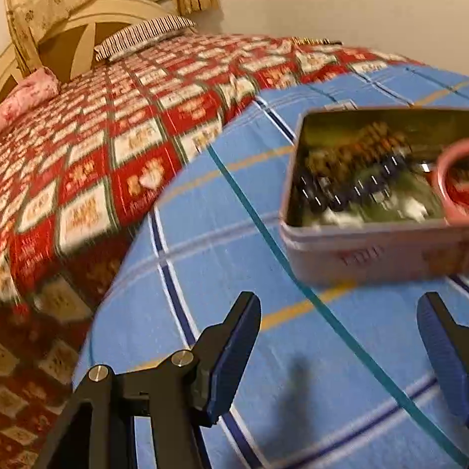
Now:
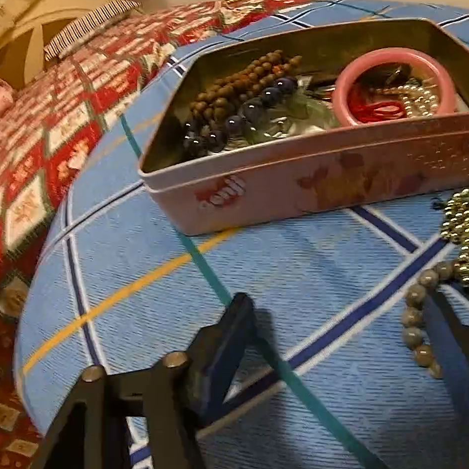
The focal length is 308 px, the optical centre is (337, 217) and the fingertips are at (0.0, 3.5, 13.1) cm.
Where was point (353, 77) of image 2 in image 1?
[449, 163]
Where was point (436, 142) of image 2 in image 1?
out of view
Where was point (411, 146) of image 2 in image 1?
out of view
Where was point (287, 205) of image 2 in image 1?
[406, 271]
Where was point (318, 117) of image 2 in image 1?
[420, 193]
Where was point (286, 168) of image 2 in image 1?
[418, 245]
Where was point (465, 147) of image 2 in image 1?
out of view
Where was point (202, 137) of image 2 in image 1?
[323, 196]
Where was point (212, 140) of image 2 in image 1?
[337, 203]
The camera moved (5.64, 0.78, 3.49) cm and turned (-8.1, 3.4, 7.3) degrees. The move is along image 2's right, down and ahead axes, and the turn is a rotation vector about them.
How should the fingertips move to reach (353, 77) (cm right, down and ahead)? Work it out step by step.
Match in image 1: (449, 163)
Lens distortion: too large to triangulate
Depth: about 19.1 cm
Right of the camera: about 1.1 cm
Down from the camera: about -9.4 cm
From the fingertips = (right, down, depth) - fingertips = (1.1, -9.4, 19.1) - (0.0, 3.5, 13.1) = (1.1, -12.9, 6.0) cm
If I closed now, would that point be between the fingertips? no
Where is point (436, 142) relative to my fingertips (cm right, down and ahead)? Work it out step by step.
Match in image 1: out of view, so can't triangulate
Depth: about 13.1 cm
Right of the camera: about 4.5 cm
Down from the camera: about -3.4 cm
From the fingertips = (right, down, depth) - fingertips = (4.5, -3.4, 13.1) - (0.0, 3.5, 13.1) = (4.5, -6.9, 0.0) cm
If I closed now, would that point be between the fingertips? no
